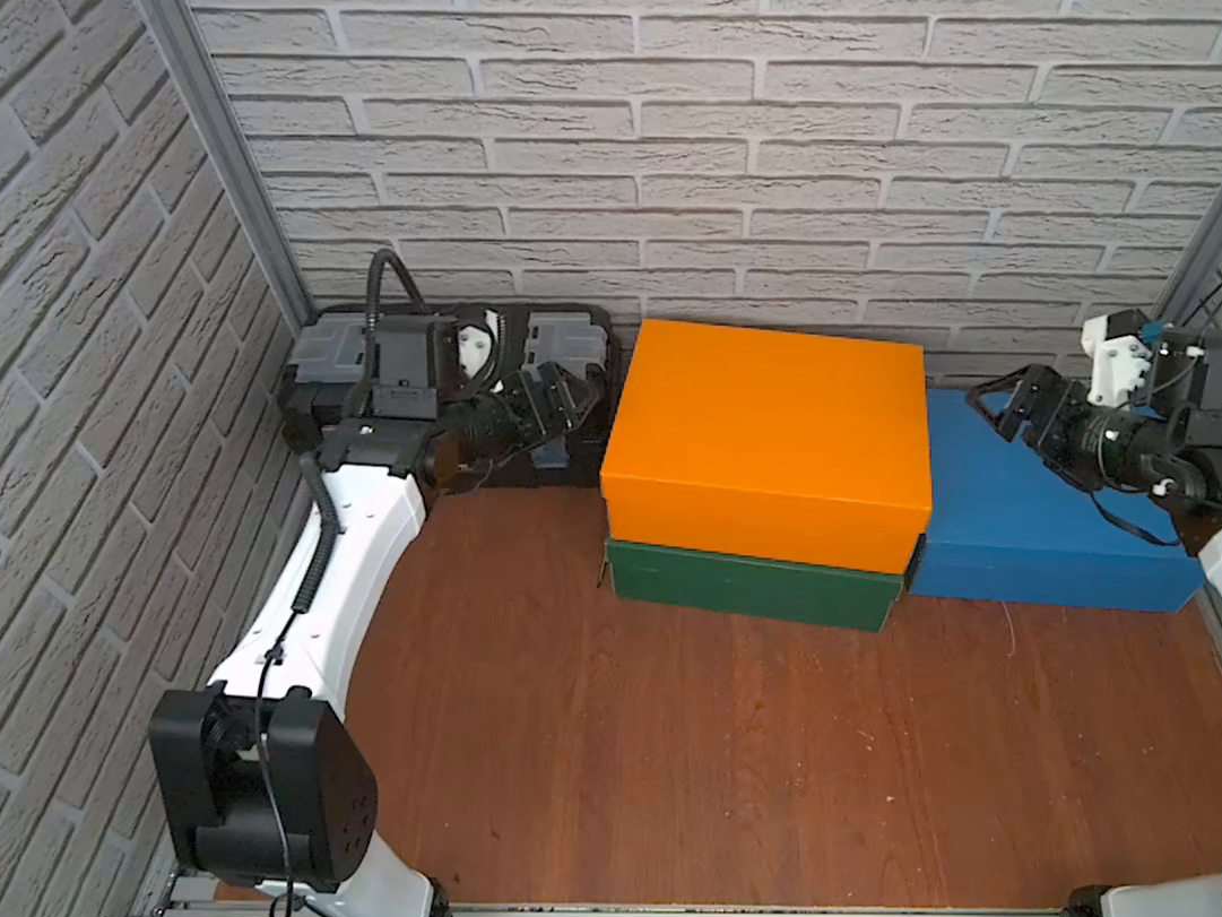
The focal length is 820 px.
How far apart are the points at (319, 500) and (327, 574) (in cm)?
5.9
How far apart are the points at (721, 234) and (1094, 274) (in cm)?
50.8
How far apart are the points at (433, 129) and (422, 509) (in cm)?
57.0
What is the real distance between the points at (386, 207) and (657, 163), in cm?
34.7
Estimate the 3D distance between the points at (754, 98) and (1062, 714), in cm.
77.9
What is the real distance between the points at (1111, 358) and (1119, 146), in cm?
42.3
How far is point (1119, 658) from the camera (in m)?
0.974
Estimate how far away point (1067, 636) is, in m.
0.991
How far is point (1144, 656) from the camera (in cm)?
97.0
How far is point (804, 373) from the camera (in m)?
0.934
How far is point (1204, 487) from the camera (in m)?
0.533
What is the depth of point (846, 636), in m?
0.981
